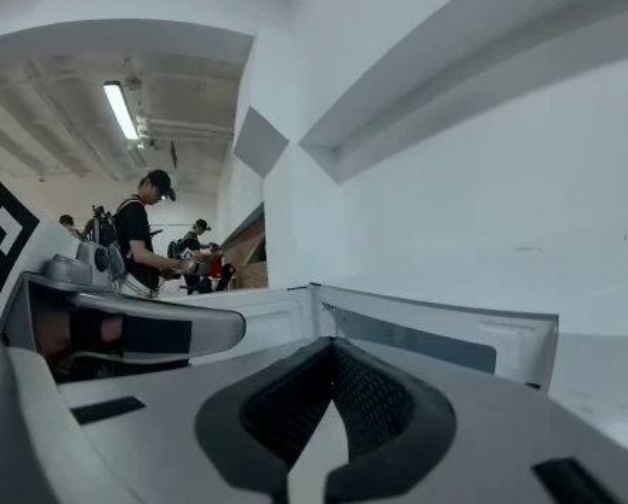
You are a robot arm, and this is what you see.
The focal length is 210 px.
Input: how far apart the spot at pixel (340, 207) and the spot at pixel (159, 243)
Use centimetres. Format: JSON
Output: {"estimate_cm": 574.2}
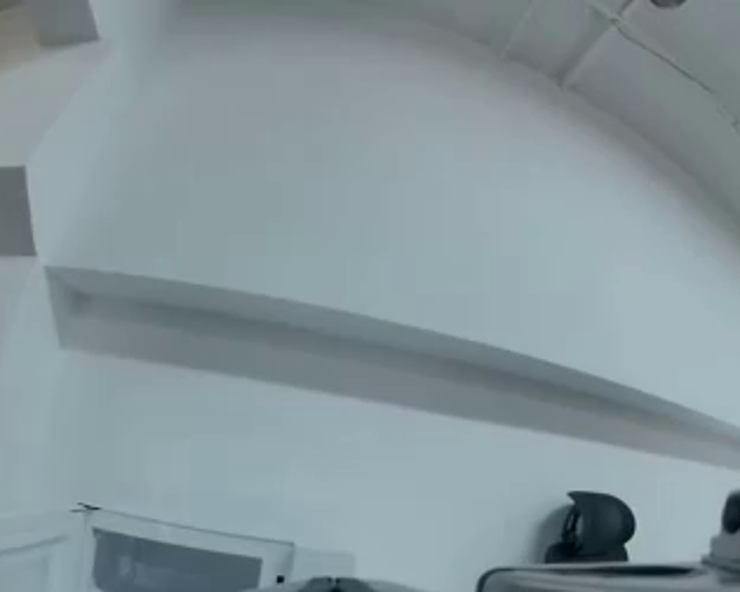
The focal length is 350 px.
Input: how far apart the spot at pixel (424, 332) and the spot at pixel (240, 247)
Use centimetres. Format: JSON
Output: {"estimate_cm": 45.0}
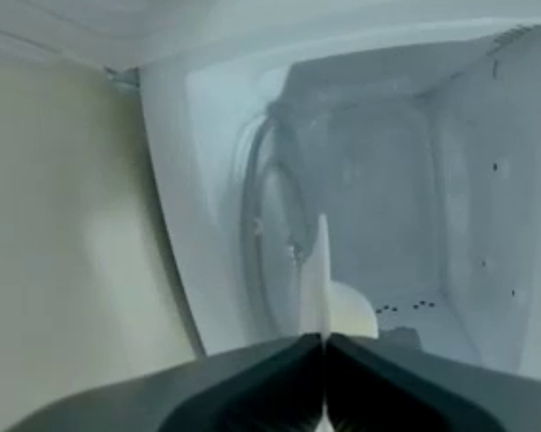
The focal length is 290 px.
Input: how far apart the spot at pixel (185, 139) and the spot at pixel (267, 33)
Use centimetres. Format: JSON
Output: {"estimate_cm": 6.1}
